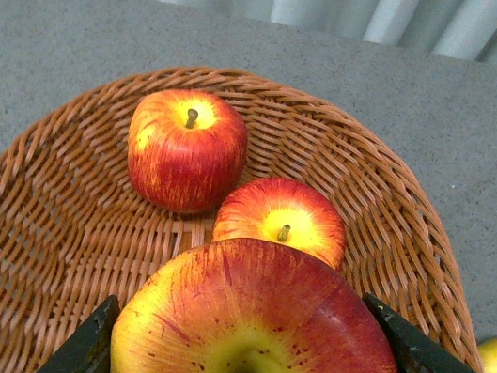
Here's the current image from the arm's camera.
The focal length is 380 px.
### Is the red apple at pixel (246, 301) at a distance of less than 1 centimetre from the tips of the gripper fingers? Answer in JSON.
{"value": false}

